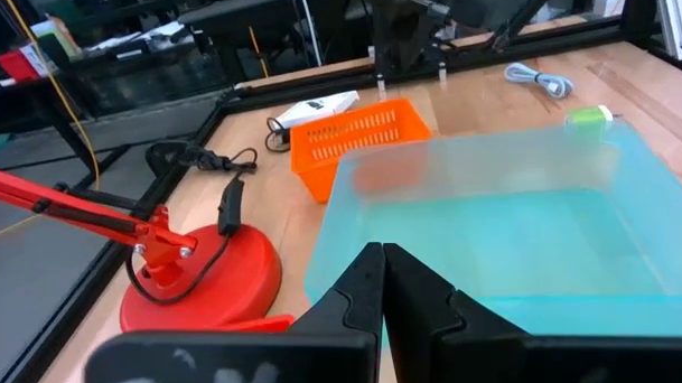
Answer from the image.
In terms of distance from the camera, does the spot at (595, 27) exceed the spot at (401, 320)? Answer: yes
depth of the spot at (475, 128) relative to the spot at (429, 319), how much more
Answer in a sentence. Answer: Subtracting the depth of the spot at (429, 319) from that of the spot at (475, 128) gives 406 mm.
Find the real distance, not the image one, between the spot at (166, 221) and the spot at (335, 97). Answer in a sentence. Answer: Measured point to point, the spot at (166, 221) and the spot at (335, 97) are 352 mm apart.
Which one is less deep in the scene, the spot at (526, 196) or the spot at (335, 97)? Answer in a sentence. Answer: For the spot at (526, 196) versus the spot at (335, 97), closer to the camera is the spot at (526, 196).
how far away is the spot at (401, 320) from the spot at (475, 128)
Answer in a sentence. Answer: As the crow flies, the spot at (475, 128) to the spot at (401, 320) is 439 mm.
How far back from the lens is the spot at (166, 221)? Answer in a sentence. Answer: The spot at (166, 221) sits 307 mm from the camera.
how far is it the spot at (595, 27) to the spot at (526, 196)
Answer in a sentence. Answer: distance from the spot at (595, 27) to the spot at (526, 196) is roughly 451 mm
